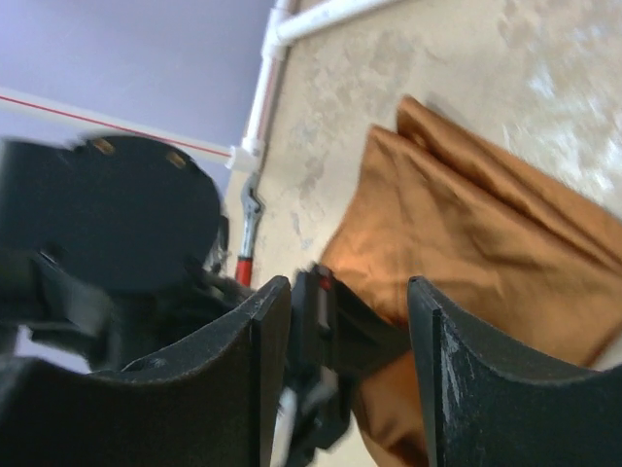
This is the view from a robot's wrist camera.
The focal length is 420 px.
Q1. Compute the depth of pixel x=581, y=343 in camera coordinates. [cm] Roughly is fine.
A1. 21 centimetres

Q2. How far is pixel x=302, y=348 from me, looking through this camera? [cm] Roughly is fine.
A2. 19 centimetres

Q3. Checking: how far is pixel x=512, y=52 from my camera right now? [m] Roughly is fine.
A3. 0.27 metres

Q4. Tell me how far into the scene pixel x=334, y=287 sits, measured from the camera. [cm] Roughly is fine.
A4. 25 centimetres

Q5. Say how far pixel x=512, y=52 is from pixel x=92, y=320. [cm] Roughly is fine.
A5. 29 centimetres

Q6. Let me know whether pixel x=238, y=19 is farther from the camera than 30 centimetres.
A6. yep

